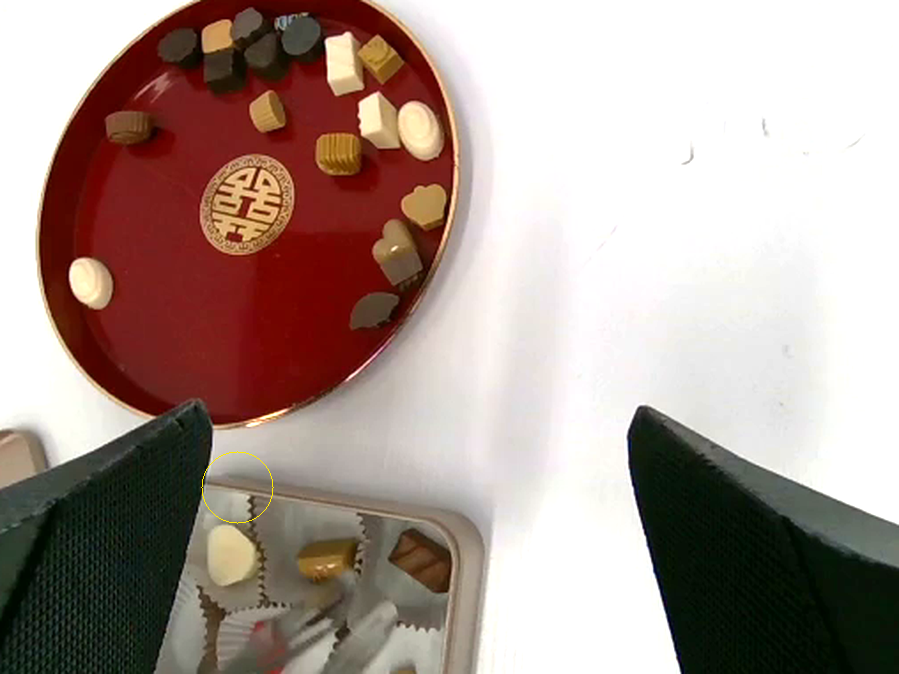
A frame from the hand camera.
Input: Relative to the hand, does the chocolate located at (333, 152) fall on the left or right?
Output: left
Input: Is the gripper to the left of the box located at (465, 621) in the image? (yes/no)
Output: yes
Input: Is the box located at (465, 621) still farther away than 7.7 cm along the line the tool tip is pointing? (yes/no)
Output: no
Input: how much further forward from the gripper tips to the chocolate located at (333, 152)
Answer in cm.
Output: 27.6 cm
